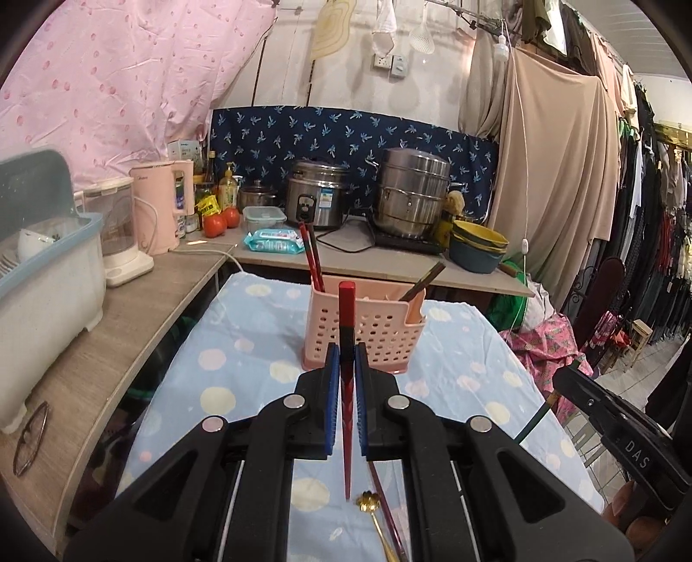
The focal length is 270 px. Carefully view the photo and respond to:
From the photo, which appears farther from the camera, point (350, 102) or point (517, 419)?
point (350, 102)

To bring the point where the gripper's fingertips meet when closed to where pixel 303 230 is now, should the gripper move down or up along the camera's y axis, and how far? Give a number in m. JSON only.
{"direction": "up", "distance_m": 0.103}

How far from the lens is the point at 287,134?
1.092 metres

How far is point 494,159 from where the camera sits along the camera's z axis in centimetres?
111.4

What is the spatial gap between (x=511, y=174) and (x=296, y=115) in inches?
42.29

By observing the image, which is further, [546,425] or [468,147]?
[468,147]

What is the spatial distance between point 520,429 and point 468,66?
1.650 metres

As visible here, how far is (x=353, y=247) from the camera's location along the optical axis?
0.919 metres

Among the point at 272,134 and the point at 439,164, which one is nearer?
the point at 439,164

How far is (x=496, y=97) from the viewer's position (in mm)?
950

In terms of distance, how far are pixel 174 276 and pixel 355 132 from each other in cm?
98.9

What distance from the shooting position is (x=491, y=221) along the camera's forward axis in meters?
1.166

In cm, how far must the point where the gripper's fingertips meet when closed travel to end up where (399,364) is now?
34.0

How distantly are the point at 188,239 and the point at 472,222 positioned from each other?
113.8 cm

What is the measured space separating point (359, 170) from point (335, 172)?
286 mm

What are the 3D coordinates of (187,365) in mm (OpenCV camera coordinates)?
(-254, 136, 354)

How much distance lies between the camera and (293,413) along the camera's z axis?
0.225 feet

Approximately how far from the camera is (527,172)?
38.56 inches

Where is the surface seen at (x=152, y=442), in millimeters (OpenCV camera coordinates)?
(-249, 207, 223)

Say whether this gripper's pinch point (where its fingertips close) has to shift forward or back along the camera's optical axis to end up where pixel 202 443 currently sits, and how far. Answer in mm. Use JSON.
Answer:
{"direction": "back", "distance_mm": 80}

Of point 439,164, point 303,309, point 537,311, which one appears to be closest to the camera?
point 303,309

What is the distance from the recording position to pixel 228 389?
1.110 ft

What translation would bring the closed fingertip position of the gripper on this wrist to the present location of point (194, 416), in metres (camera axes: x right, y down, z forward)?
(-0.205, 0.149, 0.151)

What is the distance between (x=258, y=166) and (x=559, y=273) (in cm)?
168.2

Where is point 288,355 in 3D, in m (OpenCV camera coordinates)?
(-0.099, 0.127, 0.432)

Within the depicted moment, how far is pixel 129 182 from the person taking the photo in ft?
1.366

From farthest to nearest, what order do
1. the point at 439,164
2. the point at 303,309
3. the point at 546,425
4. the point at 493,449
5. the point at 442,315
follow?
the point at 439,164
the point at 442,315
the point at 303,309
the point at 546,425
the point at 493,449
